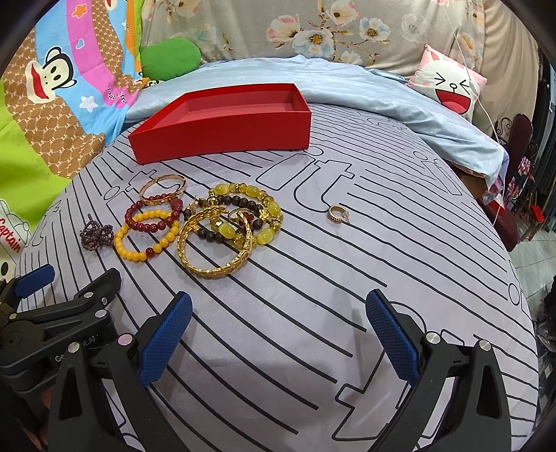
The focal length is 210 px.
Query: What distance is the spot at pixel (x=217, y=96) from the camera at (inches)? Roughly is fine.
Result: 15 in
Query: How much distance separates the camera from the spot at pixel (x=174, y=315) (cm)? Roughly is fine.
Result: 9 cm
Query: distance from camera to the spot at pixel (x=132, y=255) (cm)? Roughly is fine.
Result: 15 cm
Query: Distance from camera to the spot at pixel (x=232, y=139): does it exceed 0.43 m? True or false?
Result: False
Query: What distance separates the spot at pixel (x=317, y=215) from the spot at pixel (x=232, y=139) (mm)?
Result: 143 mm
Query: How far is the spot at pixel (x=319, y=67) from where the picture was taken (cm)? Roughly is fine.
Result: 75 cm
